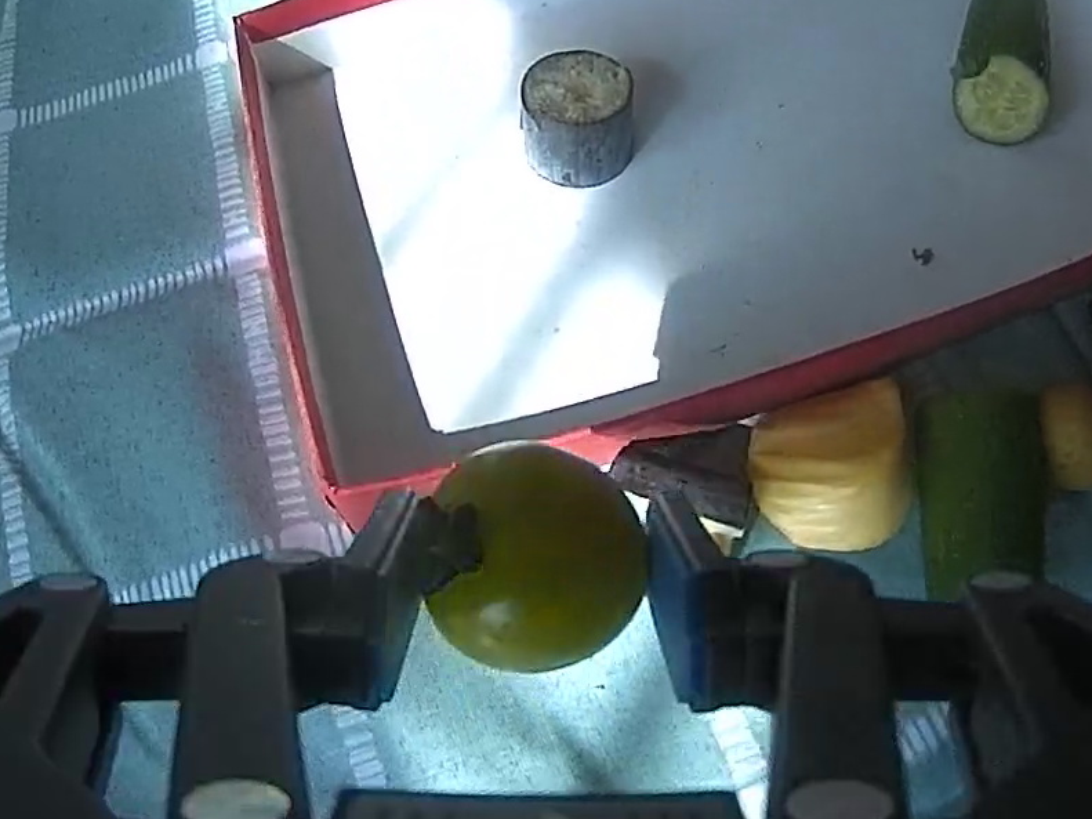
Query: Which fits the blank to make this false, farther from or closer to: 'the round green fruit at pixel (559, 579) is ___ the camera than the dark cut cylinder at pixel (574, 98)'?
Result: farther from
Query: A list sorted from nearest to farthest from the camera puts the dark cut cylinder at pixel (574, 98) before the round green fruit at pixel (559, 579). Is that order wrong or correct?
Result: wrong
